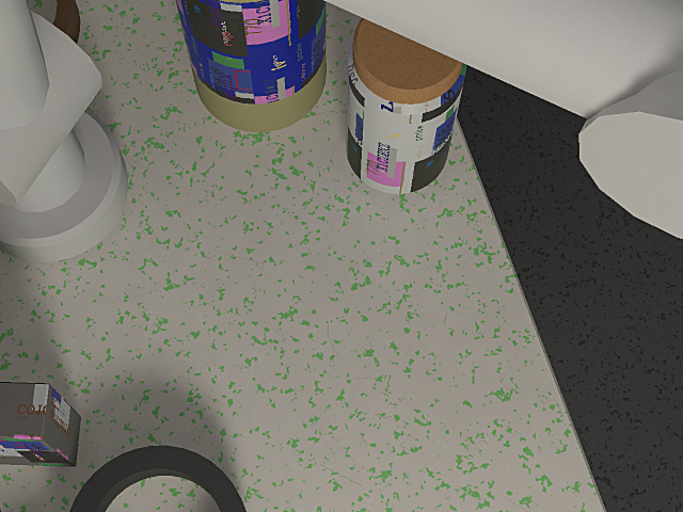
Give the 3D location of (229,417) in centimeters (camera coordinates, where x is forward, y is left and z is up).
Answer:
(69.4, 6.7, -9.7)

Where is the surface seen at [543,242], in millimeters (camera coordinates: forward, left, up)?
(1429, -249, 16)

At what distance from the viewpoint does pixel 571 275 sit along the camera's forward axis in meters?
1.415

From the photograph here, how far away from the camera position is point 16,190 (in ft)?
2.005

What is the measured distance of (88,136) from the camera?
71.9 centimetres

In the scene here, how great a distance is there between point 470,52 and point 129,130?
1.402ft

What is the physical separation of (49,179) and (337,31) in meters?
0.230

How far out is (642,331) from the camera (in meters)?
1.391

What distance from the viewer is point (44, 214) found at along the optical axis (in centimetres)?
70.1

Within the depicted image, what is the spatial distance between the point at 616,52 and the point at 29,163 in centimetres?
35.3

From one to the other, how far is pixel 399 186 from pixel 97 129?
0.191m

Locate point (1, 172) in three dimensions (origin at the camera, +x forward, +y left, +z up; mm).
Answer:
(597, 175, 43)

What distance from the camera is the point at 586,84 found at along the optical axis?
1.220 feet

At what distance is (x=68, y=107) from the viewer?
0.623 m

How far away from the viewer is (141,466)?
2.165ft

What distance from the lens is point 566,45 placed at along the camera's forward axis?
36.2 centimetres

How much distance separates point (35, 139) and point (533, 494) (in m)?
0.346
